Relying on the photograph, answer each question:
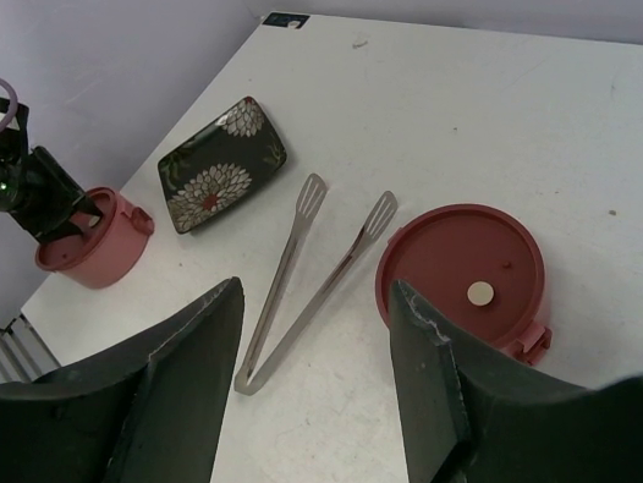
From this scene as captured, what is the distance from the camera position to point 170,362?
0.085 m

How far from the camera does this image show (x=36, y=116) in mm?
755

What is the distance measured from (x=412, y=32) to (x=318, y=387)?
1.744 ft

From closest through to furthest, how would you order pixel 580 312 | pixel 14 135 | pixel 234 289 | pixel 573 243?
pixel 234 289 → pixel 580 312 → pixel 573 243 → pixel 14 135

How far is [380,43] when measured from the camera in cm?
73.0

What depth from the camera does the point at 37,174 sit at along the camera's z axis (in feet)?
1.938

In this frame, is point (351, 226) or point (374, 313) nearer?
point (374, 313)

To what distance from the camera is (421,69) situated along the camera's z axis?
662 millimetres

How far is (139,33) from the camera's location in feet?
2.696

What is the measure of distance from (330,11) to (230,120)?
268 millimetres

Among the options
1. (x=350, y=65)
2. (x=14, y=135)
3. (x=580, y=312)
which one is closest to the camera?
(x=580, y=312)

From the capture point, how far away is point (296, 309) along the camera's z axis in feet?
1.811

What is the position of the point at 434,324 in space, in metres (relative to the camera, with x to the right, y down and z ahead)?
(0.025, 0.018, 0.105)

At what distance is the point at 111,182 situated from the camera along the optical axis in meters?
0.881

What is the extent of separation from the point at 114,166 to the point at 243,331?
48.0 cm

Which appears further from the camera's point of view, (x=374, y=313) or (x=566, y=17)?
(x=566, y=17)

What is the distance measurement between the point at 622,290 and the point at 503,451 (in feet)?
1.401

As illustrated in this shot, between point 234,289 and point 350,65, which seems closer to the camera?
point 234,289

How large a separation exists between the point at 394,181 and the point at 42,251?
0.515 m

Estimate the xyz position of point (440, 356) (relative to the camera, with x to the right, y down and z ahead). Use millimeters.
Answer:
(22, 21, 87)

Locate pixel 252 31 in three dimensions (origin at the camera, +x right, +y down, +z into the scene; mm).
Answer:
(-141, -431, 978)

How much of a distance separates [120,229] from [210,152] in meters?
0.182

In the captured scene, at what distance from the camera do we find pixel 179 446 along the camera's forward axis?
90mm
